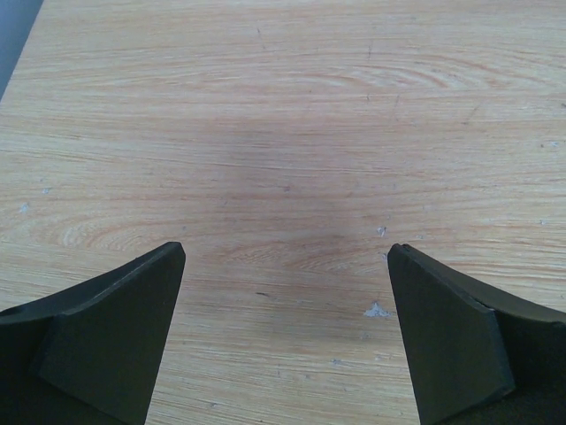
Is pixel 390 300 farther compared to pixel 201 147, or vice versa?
pixel 201 147

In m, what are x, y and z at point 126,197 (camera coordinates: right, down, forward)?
(-0.101, -0.010, 0.222)

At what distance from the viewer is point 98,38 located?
0.27 m

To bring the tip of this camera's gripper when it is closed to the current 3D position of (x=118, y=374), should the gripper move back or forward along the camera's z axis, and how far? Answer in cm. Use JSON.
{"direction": "back", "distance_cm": 5.6}

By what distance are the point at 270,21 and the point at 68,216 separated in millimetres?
196

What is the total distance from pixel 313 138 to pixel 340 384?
0.14 meters

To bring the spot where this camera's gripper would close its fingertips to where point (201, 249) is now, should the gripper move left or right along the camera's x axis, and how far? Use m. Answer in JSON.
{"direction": "left", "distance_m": 0.042}

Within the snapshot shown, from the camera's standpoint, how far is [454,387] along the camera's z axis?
0.09 m

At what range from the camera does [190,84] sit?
0.24m

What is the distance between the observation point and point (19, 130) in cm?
25.5

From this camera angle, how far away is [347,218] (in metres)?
0.20

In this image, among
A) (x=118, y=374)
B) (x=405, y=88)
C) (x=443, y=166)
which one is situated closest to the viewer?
(x=118, y=374)

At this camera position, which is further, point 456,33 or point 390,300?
point 456,33

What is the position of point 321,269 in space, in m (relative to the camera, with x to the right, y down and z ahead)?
(0.021, 0.031, 0.189)

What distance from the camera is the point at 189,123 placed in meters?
0.23

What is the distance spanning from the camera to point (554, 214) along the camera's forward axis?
18.0 centimetres

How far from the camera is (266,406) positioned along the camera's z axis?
0.558 ft

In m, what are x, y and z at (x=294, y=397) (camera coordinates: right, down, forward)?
(0.006, 0.091, 0.170)

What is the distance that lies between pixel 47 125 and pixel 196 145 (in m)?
0.12

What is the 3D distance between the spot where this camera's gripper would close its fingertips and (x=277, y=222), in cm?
5.3

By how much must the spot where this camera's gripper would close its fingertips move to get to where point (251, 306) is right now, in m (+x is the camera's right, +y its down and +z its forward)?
(-0.011, 0.033, 0.038)

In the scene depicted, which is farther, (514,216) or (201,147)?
(201,147)

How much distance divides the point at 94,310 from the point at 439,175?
182mm

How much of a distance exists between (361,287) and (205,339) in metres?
0.09

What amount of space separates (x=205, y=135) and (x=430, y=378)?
0.612ft

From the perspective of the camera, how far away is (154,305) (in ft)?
0.39

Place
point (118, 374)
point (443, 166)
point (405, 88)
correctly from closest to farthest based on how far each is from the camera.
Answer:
point (118, 374), point (443, 166), point (405, 88)
